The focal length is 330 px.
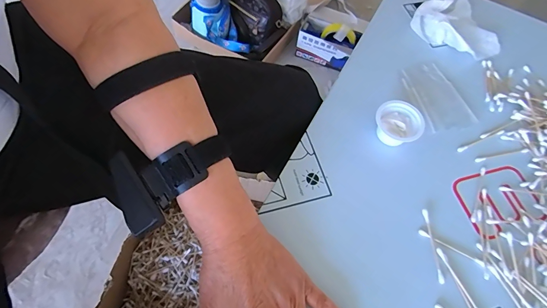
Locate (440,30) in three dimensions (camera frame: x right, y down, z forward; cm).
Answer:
(23.3, -17.3, 45.7)

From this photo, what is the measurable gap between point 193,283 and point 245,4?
74.9 centimetres

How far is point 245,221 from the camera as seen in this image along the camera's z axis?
28.0 centimetres

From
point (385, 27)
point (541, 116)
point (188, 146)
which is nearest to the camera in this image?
point (188, 146)

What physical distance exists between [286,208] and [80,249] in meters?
0.610

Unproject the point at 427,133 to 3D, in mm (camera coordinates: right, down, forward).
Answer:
(188, -26, 399)

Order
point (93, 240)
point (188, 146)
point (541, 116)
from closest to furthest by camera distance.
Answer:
1. point (188, 146)
2. point (541, 116)
3. point (93, 240)

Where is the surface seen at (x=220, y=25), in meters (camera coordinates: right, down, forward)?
(-0.150, -0.363, 0.927)

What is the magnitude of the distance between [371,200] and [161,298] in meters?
0.480

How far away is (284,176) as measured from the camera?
0.362 meters

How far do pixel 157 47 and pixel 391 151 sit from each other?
27.7 cm

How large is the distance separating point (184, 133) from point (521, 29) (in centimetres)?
57.2

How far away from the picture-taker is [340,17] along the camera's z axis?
40.83 inches

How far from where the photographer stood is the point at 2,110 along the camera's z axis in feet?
0.837

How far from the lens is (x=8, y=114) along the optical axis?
0.262 metres

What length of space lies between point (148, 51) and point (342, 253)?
0.255 meters

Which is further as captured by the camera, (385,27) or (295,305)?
(385,27)

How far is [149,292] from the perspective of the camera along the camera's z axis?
0.634m

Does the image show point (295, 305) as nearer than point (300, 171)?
Yes

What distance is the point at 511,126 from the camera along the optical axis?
0.408 metres

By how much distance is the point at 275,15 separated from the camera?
94.1 centimetres

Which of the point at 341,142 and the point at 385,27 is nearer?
the point at 341,142

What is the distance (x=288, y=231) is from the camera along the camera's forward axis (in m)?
0.330
